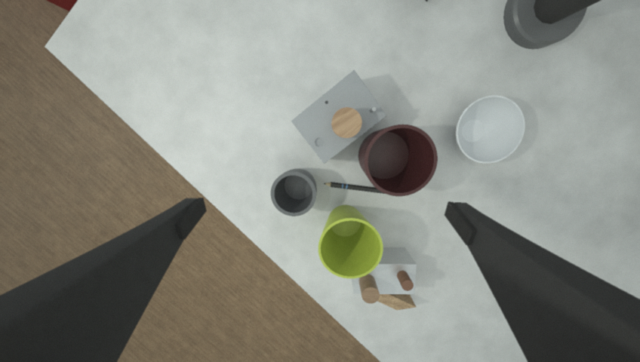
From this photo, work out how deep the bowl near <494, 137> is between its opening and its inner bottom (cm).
3.8
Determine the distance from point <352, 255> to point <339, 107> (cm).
19.3
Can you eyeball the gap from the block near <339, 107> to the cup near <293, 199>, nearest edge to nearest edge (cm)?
2.6
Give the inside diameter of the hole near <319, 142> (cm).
1.1
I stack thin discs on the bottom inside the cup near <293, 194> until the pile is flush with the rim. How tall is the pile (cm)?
5.7
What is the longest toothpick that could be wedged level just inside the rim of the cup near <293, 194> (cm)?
4.9
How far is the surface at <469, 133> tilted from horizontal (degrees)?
0
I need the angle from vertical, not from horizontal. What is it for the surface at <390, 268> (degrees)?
87
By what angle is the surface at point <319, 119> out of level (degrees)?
0
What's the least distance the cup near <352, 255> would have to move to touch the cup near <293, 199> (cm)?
2.8
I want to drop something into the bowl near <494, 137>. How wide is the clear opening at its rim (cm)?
8.1
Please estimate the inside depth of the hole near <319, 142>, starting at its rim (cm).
0.3
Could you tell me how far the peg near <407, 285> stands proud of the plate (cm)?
2.4
